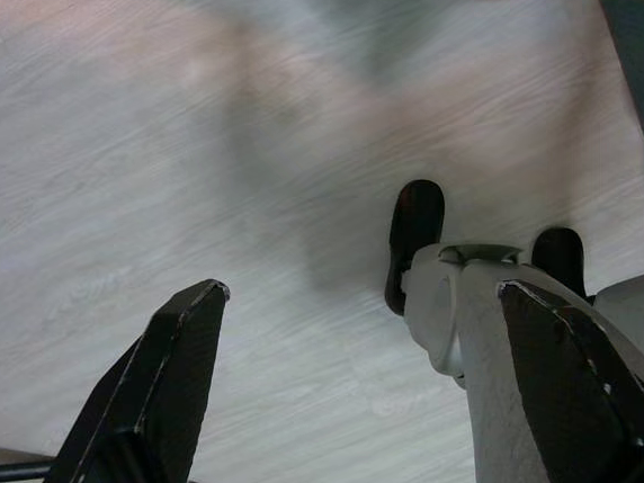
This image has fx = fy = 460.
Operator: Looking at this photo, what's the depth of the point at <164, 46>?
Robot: ~58.2 centimeters
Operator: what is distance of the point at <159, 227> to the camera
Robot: ~62.1 centimeters
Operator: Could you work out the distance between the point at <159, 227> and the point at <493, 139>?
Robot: ~45.4 centimeters
